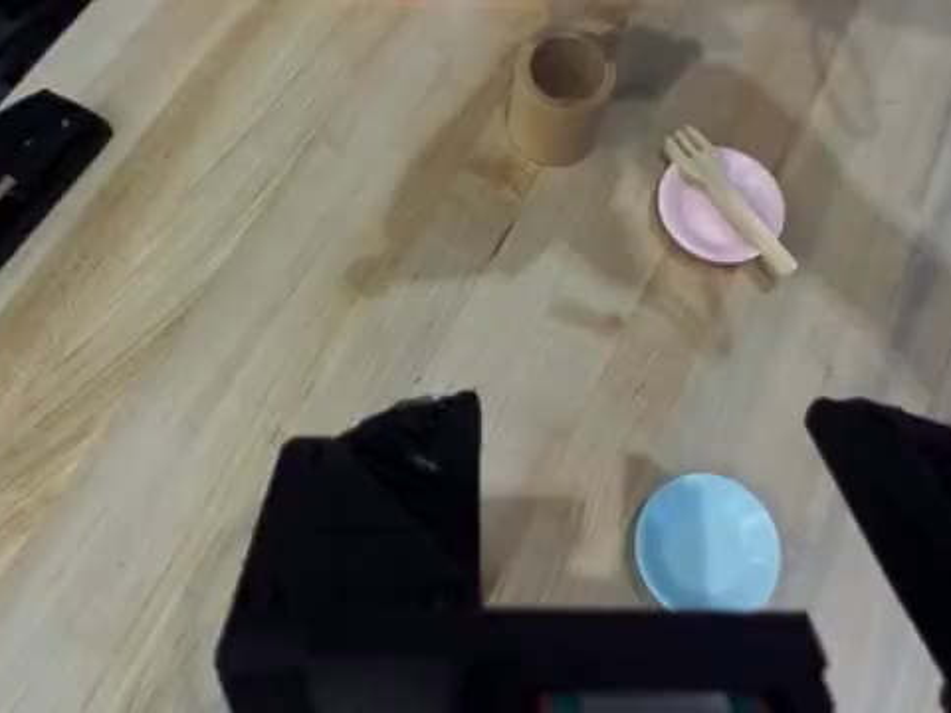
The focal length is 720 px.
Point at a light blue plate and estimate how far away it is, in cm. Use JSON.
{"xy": [708, 543], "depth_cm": 39.6}
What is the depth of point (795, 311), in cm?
44.1
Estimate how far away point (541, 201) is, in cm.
45.3
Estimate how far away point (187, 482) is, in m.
0.392
